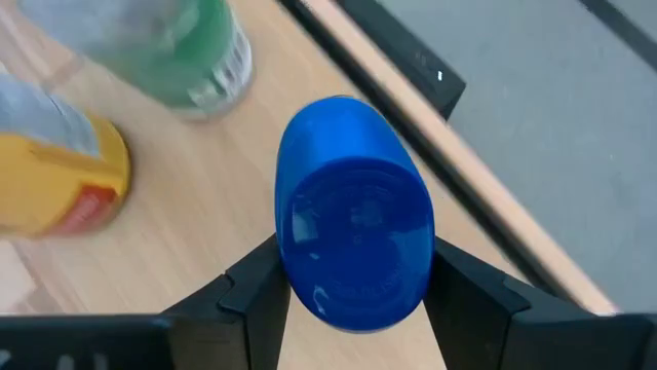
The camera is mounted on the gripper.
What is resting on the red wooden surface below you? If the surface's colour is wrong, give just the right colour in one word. Tan
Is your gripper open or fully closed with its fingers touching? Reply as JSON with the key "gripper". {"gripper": "open"}
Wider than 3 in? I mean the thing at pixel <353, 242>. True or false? false
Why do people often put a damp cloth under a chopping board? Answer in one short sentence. It stops the board from sliding while they cut.
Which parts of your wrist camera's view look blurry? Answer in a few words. The items at upper left
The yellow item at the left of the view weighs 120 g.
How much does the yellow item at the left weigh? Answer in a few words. 120 g
